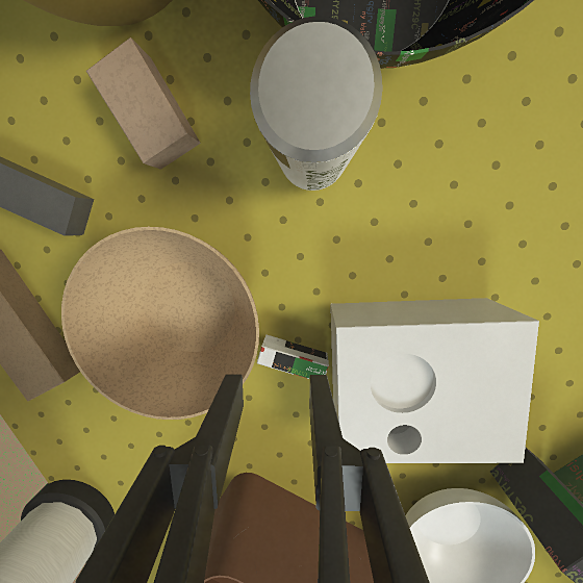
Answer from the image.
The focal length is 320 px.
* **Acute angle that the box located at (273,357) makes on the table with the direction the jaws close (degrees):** 16
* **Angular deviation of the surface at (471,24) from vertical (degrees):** 24
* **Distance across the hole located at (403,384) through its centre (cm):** 4.5
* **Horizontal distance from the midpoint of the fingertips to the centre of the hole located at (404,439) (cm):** 10.8
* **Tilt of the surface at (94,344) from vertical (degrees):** 22
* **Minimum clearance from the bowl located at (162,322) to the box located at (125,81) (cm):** 5.2
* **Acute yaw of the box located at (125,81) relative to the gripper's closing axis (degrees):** 60
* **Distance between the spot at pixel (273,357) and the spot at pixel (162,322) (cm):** 10.8
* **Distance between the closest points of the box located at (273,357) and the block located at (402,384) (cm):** 0.4
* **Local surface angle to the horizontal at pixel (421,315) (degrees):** 90
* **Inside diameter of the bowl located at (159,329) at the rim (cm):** 14.0
